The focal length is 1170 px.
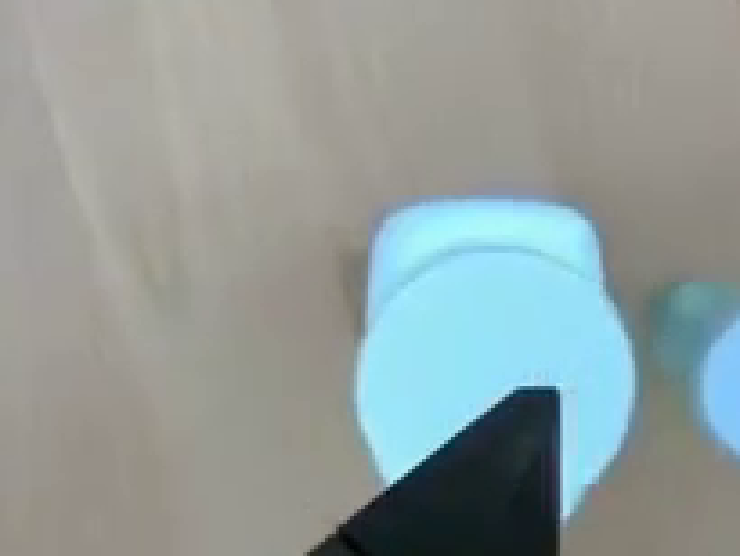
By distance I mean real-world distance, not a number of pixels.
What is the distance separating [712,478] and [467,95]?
0.099 m

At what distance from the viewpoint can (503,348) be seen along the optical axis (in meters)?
0.162

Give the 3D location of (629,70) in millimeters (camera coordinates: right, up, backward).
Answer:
(55, 44, -241)

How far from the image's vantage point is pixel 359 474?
253 mm

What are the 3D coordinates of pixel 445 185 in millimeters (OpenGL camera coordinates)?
(17, 19, -245)

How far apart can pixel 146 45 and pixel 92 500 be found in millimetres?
93

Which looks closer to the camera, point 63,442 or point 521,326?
point 521,326

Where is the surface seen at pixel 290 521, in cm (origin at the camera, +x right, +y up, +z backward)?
(-1.5, -5.1, -25.5)

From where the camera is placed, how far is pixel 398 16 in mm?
241

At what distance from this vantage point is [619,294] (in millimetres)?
247

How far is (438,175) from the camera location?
9.64 inches

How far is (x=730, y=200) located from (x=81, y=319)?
0.137m

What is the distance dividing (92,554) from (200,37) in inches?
4.25

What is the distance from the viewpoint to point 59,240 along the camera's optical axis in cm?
25.0

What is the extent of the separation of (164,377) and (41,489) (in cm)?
3.3

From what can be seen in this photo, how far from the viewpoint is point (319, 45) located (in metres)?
0.243

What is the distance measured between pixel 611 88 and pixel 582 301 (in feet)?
0.306

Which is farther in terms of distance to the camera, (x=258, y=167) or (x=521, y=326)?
(x=258, y=167)

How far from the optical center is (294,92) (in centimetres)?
24.4

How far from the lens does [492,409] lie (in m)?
0.100
